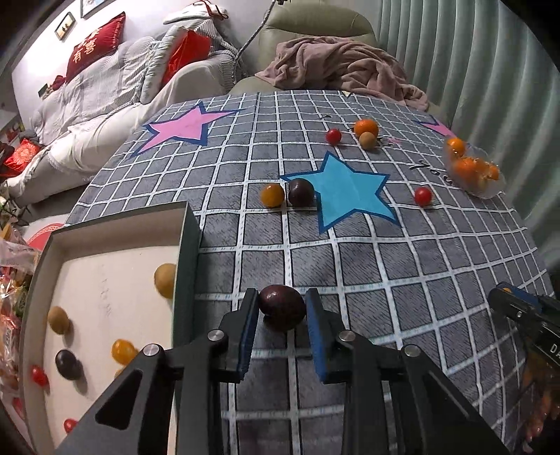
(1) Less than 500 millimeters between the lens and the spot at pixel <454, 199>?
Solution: Yep
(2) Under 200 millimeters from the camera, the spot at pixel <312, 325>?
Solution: Yep
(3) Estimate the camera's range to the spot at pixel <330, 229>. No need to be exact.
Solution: 188 millimeters
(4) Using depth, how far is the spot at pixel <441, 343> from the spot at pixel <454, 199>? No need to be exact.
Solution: 203 millimeters
